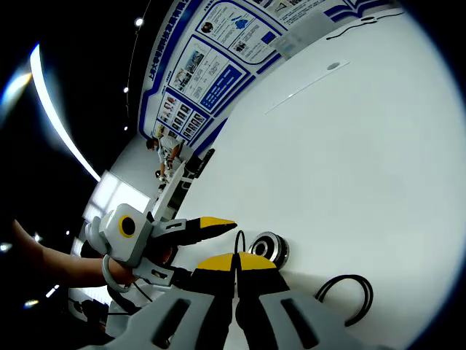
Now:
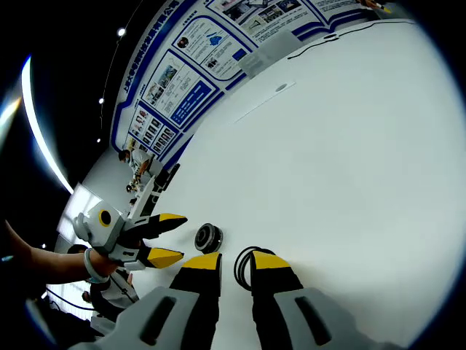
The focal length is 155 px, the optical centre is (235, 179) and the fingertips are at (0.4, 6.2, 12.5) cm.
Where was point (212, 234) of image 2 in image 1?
[278, 248]
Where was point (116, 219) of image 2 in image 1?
[141, 227]
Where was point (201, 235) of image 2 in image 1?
[259, 248]
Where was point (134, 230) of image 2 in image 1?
[166, 237]
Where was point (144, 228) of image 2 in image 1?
[179, 234]
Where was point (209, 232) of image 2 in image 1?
[273, 245]
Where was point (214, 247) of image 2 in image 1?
[280, 263]
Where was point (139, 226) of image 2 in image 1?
[172, 232]
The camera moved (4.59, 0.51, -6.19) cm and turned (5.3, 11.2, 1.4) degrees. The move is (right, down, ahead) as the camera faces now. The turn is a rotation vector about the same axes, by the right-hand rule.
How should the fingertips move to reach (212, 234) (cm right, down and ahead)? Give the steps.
Same point in image 1: (278, 248)
Lens distortion: too large to triangulate
Depth by eye: about 18.9 cm
Right of the camera: about -3.0 cm
Down from the camera: about 7.0 cm
From the fingertips = (right, down, depth) - fingertips = (-3.0, 7.0, 18.9) - (0.4, 6.2, 12.5) = (-3.4, 0.8, 6.4) cm
Between the fingers? no
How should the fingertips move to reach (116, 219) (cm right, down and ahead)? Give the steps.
Same point in image 1: (141, 227)
Lens distortion: too large to triangulate
Depth by eye: about 19.1 cm
Right of the camera: about -19.7 cm
Down from the camera: about 6.5 cm
From the fingertips = (right, down, depth) - fingertips = (-19.7, 6.5, 19.1) - (0.4, 6.2, 12.5) = (-20.1, 0.3, 6.6) cm
Between the fingers? no
